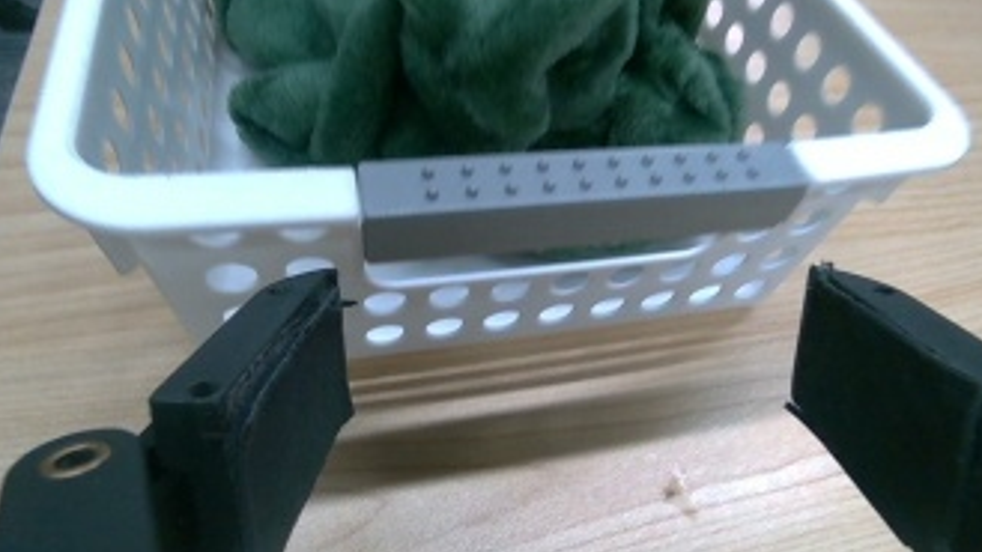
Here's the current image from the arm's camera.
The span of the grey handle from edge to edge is 1.7 centimeters.
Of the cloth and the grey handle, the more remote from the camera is the cloth.
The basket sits 9.4 centimeters from the camera.
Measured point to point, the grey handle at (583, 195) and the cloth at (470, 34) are 4.8 centimeters apart.
